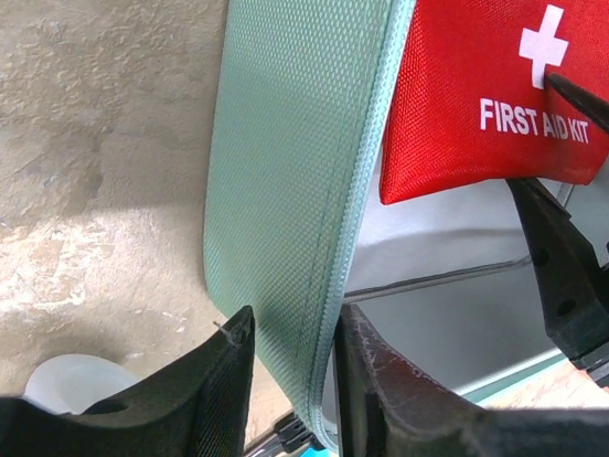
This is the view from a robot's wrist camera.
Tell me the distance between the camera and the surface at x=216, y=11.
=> Approx. 15.6 cm
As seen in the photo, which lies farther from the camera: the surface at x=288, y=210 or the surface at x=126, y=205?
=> The surface at x=126, y=205
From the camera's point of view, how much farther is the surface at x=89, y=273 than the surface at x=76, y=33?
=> Approx. 3.3 cm
